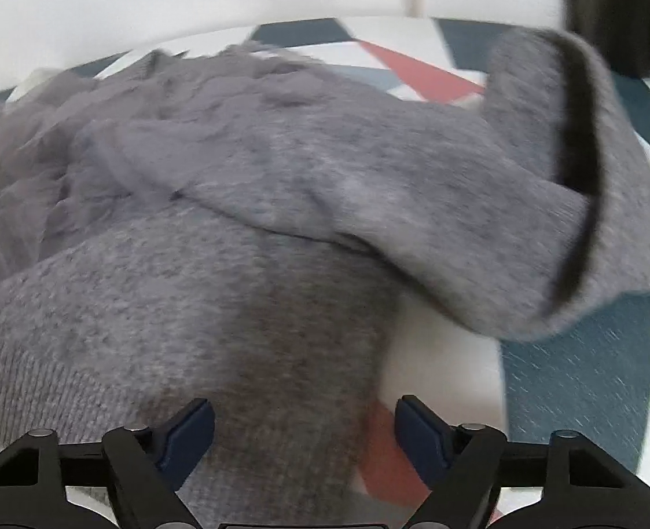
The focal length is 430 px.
Operator: At what distance from the camera does the spot at <347, 50> appear in mm? No need to be exact. Number only.
Robot: 346
Operator: What's the depth of the spot at <373, 292> in this frame in mm? No need to be exact. Number only.
Robot: 184
Operator: When you look at this picture and think about how far things are from the camera, which would you say is nearer, the spot at <641, 517> or the spot at <82, 65>?
Robot: spot at <641, 517>
Operator: What's the spatial distance between the spot at <373, 292> and the spot at <82, 65> in mm? No need to be exact. Number only.
Robot: 470
